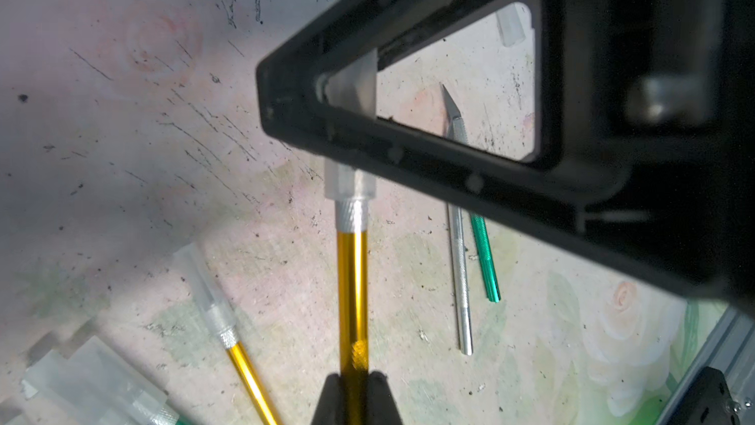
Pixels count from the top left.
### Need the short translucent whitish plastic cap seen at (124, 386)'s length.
Approx. 1.7 inches.

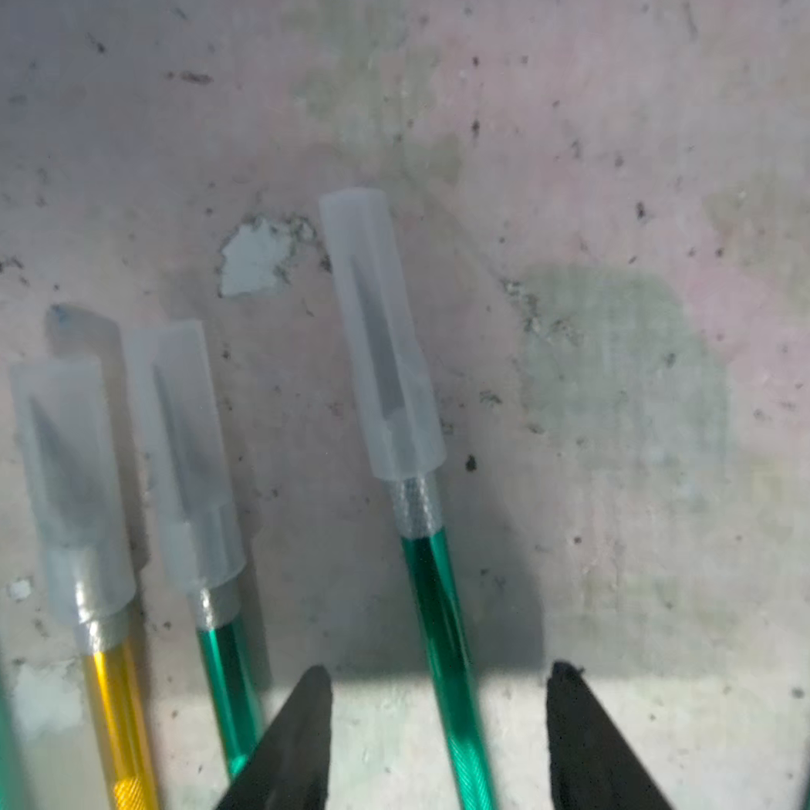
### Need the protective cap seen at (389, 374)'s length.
Approx. 1.8 inches.

